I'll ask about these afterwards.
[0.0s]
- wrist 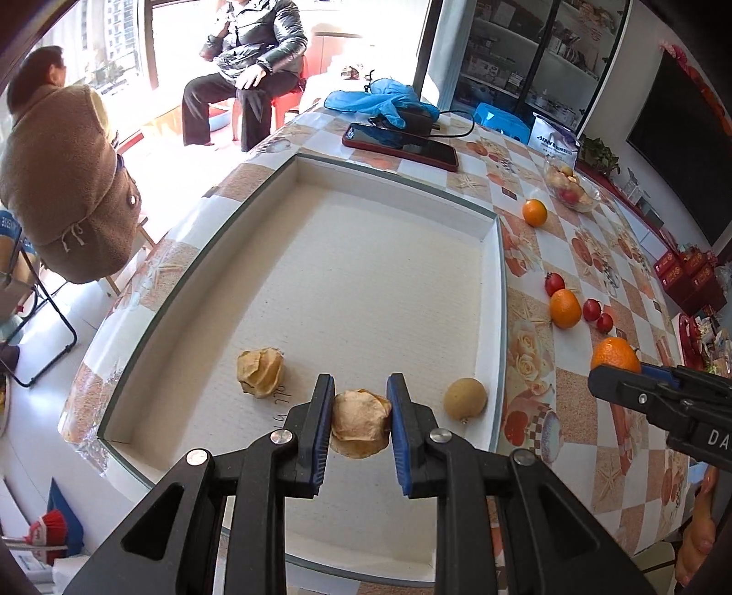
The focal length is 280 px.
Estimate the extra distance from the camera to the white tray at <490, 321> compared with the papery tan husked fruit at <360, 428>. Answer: 9.6 cm
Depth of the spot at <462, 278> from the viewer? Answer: 22.6 cm
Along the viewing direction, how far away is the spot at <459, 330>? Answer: 20.0 cm
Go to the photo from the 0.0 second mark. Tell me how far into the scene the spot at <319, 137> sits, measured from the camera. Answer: 32.7 cm
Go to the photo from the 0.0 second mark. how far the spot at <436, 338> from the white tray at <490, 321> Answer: 4.2 cm
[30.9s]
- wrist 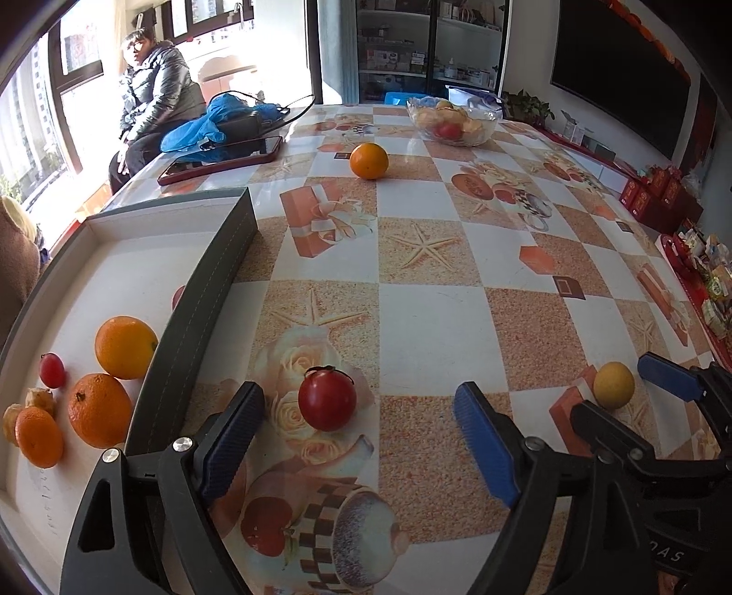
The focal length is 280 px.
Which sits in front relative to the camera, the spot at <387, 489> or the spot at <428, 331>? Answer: the spot at <387, 489>
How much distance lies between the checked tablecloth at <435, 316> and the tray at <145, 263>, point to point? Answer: 21.1 cm
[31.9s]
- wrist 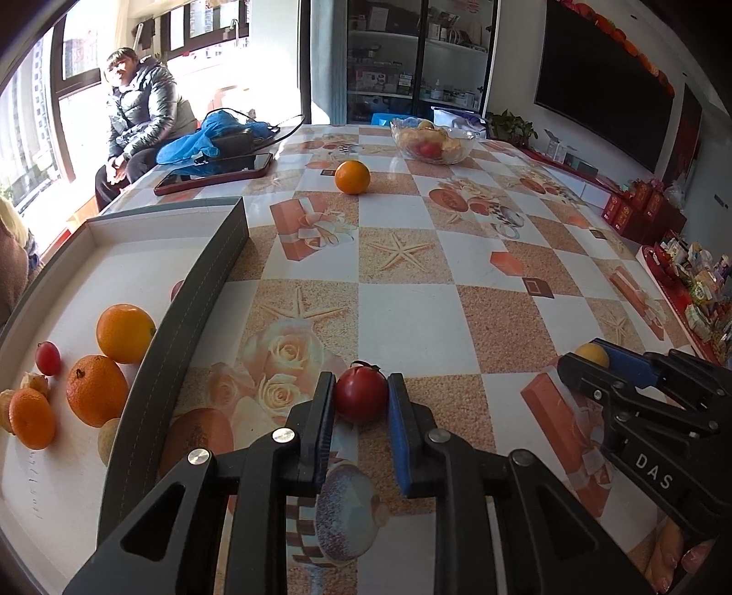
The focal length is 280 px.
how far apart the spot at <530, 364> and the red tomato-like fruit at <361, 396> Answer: 10.3 cm
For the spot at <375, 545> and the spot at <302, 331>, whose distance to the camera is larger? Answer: the spot at <302, 331>
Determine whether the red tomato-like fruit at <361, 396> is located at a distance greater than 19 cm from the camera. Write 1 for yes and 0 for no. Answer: 0
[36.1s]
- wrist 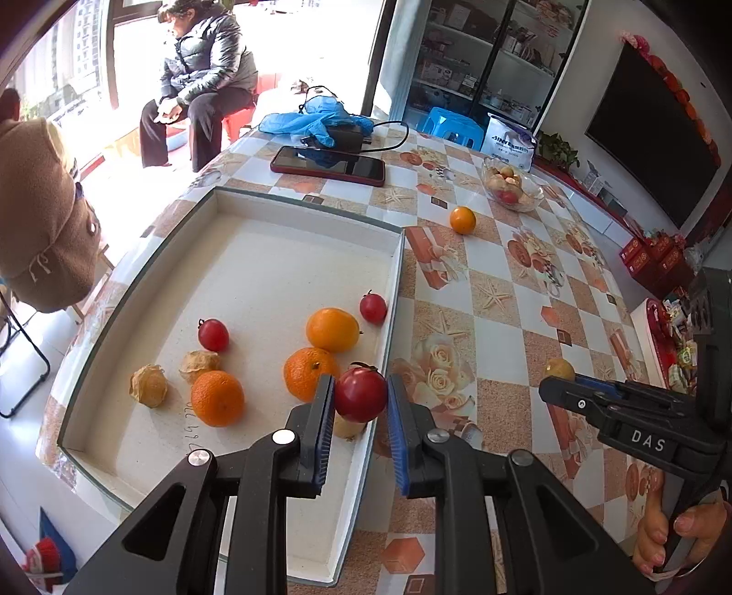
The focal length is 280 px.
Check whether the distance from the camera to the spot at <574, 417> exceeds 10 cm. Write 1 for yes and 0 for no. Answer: 1
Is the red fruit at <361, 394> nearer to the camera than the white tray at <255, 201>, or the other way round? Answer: the red fruit
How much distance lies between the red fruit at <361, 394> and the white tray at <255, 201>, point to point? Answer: 23.4 cm
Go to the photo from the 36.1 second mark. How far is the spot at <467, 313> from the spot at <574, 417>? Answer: 16.8 cm
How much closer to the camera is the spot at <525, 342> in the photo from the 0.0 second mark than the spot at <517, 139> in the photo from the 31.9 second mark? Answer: 135.6 cm
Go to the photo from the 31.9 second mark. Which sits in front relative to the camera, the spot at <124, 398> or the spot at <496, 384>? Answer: the spot at <124, 398>
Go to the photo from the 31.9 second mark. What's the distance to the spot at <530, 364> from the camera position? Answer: 13.8 cm
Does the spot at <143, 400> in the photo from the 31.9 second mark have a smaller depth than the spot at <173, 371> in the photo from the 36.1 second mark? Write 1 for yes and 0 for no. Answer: 1
